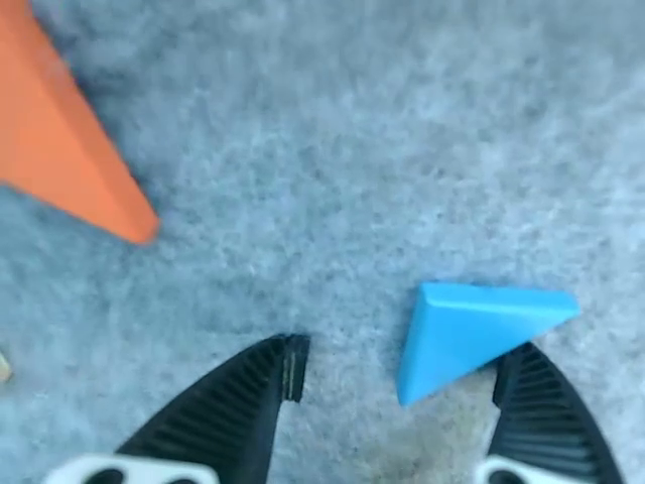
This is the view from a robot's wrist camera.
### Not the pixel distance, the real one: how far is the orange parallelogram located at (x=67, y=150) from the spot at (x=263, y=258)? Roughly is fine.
Approx. 44 mm

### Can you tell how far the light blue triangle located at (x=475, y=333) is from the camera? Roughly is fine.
Approx. 105 mm

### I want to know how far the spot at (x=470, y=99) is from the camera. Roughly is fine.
Approx. 86 mm

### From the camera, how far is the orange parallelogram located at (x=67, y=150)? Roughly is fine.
Approx. 80 mm

